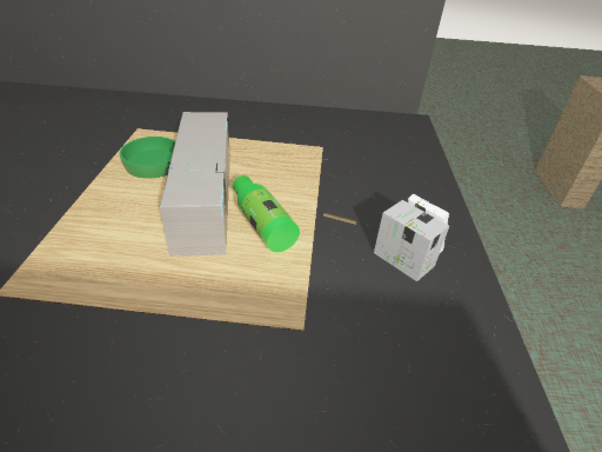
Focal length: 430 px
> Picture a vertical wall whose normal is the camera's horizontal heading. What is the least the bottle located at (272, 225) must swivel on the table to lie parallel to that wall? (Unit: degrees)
60 deg
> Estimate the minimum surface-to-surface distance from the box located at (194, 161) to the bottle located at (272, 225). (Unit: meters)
0.007 m
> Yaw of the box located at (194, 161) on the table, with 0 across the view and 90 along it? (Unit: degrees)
84 deg
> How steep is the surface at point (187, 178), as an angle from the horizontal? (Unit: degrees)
0 deg
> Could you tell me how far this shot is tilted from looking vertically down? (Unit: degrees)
51 deg
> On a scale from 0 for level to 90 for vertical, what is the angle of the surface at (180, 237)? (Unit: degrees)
90 deg
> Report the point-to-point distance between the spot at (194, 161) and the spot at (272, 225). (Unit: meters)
0.142 m
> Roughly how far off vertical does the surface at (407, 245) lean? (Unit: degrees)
0 deg
